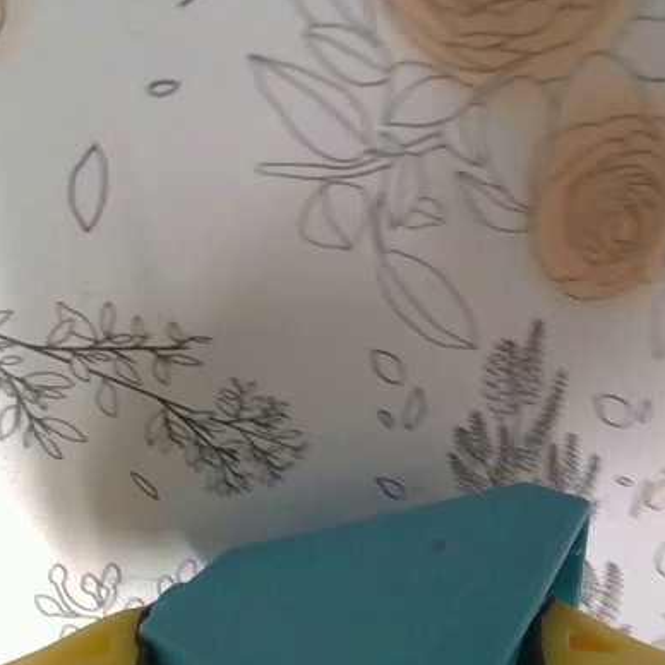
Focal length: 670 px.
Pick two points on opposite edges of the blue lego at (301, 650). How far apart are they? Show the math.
Actual size ≈ 4.3 cm
Edges: (155, 650), (520, 650)
Apparent size = 520 - 155 = 365 px
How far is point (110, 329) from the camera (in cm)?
8.9
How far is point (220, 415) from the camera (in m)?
0.10
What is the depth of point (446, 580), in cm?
8.0
